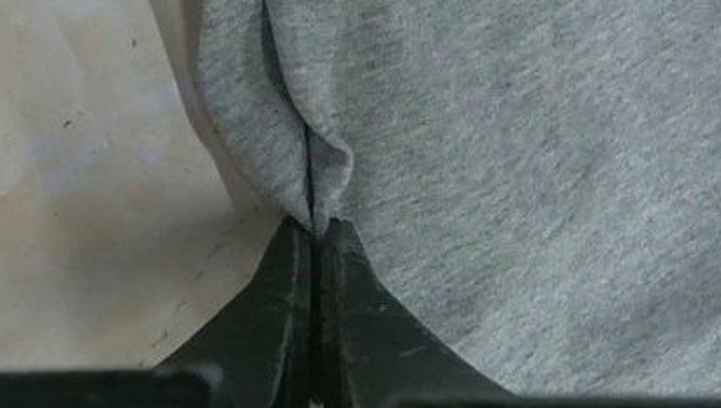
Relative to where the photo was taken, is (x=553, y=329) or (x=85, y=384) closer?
(x=85, y=384)

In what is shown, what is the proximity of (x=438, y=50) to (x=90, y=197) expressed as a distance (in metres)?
0.074

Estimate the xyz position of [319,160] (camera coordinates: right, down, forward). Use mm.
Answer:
(-8, -8, 145)

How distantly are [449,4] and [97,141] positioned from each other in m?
0.075

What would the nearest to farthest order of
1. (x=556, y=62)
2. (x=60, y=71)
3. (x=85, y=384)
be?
(x=85, y=384) < (x=60, y=71) < (x=556, y=62)

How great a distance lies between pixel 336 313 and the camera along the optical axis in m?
0.098

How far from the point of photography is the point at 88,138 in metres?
0.130

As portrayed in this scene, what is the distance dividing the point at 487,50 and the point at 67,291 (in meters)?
0.096

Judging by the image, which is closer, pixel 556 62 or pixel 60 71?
pixel 60 71

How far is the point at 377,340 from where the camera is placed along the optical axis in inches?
3.49

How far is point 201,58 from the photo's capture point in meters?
0.134

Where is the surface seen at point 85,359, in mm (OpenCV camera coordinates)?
(-50, 28, 138)

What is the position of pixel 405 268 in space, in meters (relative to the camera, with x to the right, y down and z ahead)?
(0.009, 0.013, 0.159)

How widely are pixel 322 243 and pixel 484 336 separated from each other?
0.060m

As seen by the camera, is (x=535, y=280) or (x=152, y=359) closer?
(x=152, y=359)

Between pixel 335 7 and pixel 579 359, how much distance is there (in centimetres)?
10.6

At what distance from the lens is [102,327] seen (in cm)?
13.9

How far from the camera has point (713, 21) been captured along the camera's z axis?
0.193 meters

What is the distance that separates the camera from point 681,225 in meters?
0.199

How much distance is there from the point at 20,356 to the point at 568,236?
120mm

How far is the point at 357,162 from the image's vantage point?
5.89 inches

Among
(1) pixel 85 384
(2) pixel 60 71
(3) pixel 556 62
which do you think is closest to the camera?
(1) pixel 85 384

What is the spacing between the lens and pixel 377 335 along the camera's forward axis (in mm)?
90
